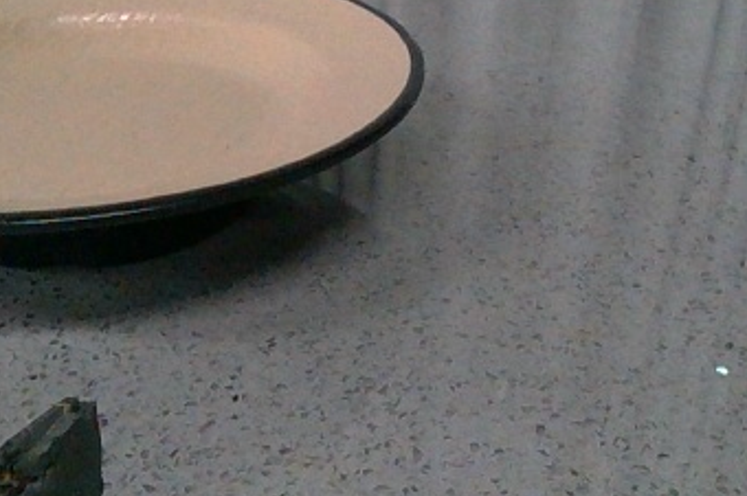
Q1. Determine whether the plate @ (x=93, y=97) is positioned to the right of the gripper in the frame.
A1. No

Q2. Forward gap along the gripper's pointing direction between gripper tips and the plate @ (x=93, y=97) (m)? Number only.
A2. 0.234

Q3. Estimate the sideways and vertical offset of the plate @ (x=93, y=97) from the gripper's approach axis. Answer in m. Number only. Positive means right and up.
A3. (-0.111, -0.052)

